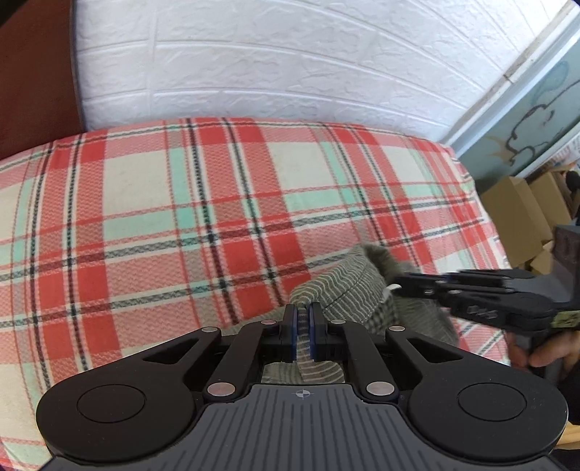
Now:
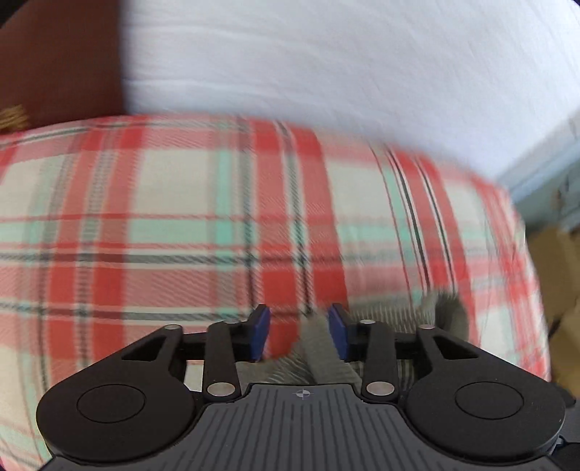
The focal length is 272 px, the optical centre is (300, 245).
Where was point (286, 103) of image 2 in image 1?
[226, 98]
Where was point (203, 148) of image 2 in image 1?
[157, 150]
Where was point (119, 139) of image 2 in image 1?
[83, 154]
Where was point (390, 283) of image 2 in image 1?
[341, 239]
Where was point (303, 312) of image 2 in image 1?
[266, 275]
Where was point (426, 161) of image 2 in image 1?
[363, 130]
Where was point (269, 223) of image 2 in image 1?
[224, 204]
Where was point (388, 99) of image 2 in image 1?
[319, 80]
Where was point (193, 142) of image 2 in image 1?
[148, 146]
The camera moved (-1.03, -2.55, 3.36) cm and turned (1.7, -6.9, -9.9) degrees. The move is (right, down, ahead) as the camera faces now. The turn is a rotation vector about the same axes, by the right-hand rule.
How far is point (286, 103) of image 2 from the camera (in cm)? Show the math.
Same point in image 1: (226, 98)
Lens distortion: too large to triangulate
Estimated depth ~ 33.3 cm
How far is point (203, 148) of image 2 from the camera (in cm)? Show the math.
Same point in image 1: (157, 150)
Lens distortion: too large to triangulate
Estimated depth ~ 26.7 cm
